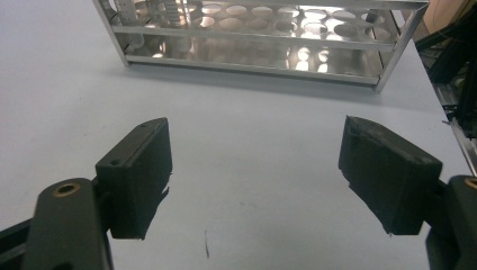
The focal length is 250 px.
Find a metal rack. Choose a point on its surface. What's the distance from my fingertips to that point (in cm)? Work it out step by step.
Where the fingertips would meet: pixel (257, 149), depth ≈ 11.2 cm
Metal rack: pixel (336, 41), depth ≈ 18.2 cm
Forward = object depth - fingertip depth = 18.2 - 11.2 = 7.0 cm
Right of the fingertips ≈ 6.5 cm
Down from the fingertips ≈ -7.7 cm
Straight-line distance = √(forward² + right² + down²) = √(7.0² + 6.5² + (-7.7)²) = 12.3 cm
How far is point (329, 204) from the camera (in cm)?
14.9
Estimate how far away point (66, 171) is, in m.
0.169
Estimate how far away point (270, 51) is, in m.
0.221
